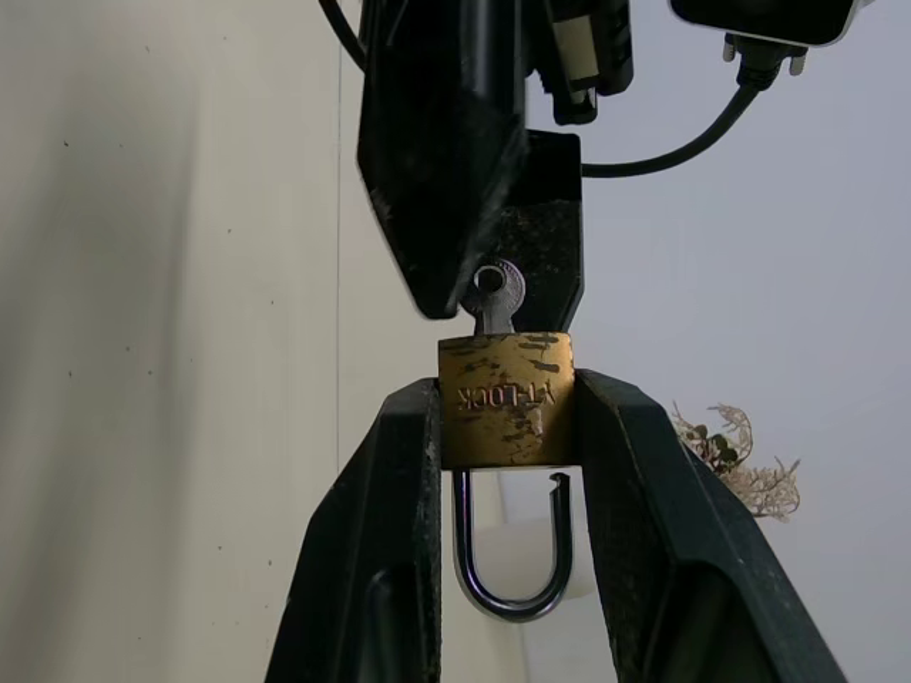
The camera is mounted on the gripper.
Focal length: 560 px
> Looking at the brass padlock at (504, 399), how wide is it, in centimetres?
2.2 centimetres
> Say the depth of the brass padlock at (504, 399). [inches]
3.7 inches
